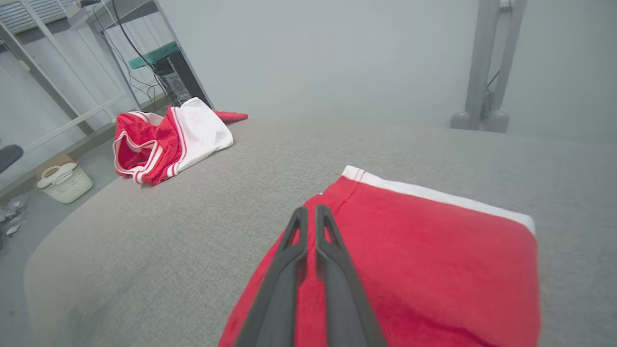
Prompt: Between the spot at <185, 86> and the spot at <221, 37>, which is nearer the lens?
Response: The spot at <221, 37> is the nearer one.

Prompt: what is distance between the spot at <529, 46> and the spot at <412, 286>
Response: Best guess: 540 millimetres.

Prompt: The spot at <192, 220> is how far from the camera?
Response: That's 284 millimetres.

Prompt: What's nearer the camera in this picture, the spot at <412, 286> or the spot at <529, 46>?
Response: The spot at <412, 286>, I think.

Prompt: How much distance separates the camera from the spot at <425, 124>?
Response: 610 millimetres, roughly.

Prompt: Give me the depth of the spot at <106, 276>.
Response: The depth is 256 millimetres.

